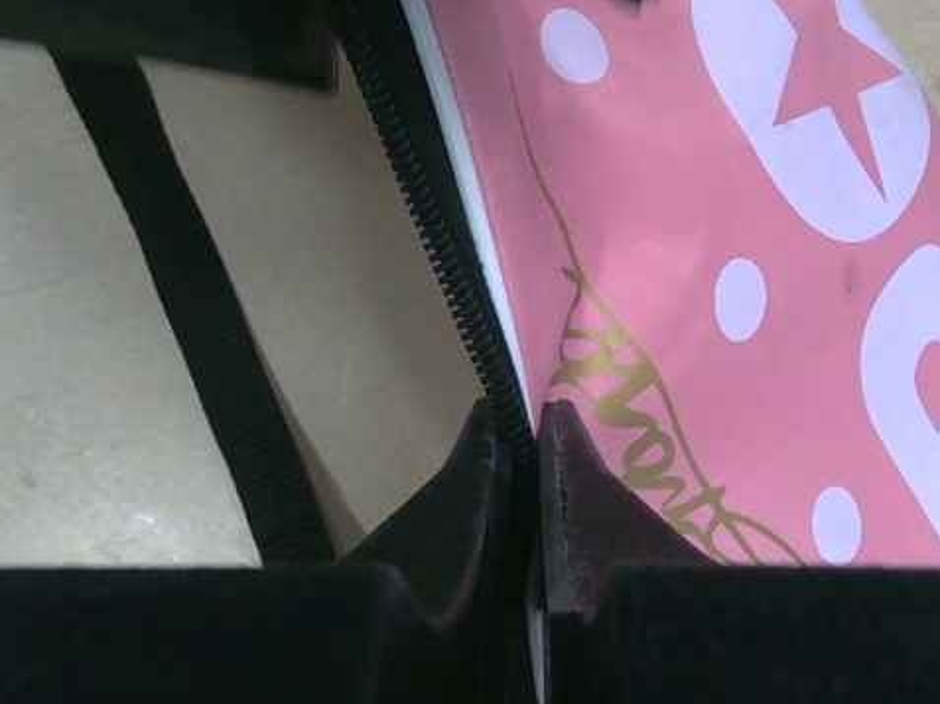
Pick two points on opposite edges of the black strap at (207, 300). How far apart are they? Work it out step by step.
Real size ≈ 1.8 cm
Edges: (167, 318), (233, 290)
Size in the image = sqrt((233 - 167)^2 + (318 - 290)^2) = 72 px
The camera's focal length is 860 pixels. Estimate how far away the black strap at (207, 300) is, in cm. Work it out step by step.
Depth = focal length * real size / size in the image = 860 * 1.8 / 72 = 21.5 cm
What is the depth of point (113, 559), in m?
0.230
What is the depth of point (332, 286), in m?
0.240
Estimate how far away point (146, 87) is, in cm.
22.1
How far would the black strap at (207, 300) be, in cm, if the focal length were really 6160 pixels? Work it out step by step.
Depth = focal length * real size / size in the image = 6160 * 1.8 / 72 = 154.0 cm
